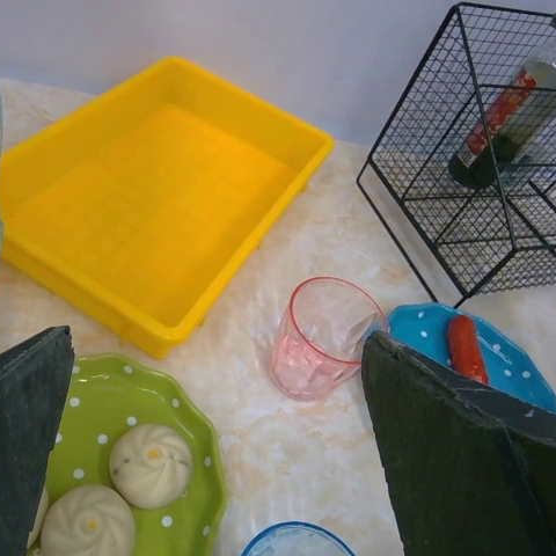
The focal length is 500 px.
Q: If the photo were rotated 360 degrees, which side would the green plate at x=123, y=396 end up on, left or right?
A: left
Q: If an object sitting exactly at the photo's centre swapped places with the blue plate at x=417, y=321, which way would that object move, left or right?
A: right
